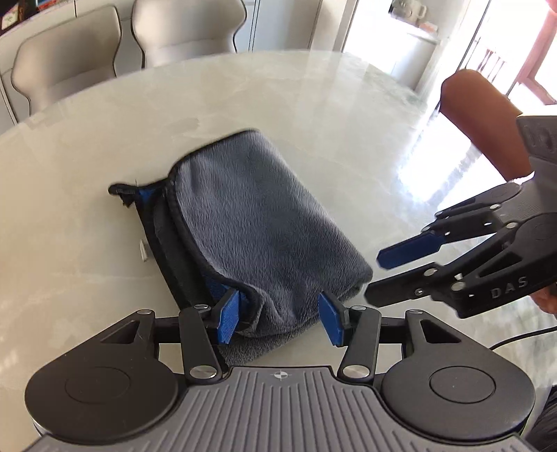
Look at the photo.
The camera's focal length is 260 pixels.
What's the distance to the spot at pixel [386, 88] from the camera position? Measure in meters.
0.489 metres.
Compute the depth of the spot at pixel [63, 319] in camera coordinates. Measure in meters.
0.156 metres.
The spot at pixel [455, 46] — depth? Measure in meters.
1.313 metres.
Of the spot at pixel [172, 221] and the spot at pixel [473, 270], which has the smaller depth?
The spot at pixel [473, 270].
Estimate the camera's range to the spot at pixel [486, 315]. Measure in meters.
0.222 metres.
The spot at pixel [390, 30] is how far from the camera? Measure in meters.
1.193 metres.
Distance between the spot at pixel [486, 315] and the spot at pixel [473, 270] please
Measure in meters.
0.201 metres.
